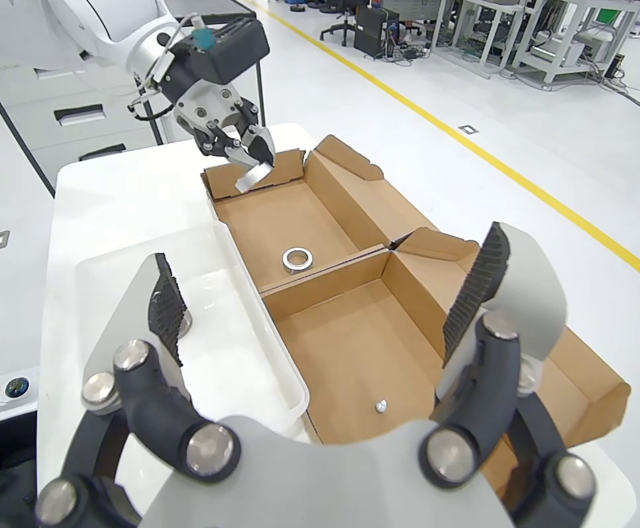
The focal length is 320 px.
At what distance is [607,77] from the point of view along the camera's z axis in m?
3.171

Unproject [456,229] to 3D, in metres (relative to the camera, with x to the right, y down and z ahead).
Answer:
(0.685, -0.172, 1.596)

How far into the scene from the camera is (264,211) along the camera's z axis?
2.090 feet

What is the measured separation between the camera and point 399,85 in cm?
275.9

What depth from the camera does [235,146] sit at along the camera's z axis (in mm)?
374

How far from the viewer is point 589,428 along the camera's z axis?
368mm

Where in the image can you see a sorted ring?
(285, 258)

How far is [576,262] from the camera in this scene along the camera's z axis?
147.1 cm

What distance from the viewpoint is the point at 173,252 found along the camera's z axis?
19.14 inches

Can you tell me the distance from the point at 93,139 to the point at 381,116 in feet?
6.401

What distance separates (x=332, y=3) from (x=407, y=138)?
124.17 inches

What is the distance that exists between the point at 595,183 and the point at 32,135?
2821 mm

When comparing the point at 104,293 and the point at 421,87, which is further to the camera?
the point at 421,87

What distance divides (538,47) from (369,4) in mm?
1946

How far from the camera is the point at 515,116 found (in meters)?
2.456

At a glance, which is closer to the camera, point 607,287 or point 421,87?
point 607,287

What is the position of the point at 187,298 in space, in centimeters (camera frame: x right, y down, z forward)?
(-20.7, 5.3, 50.7)

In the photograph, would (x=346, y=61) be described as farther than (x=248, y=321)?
Yes
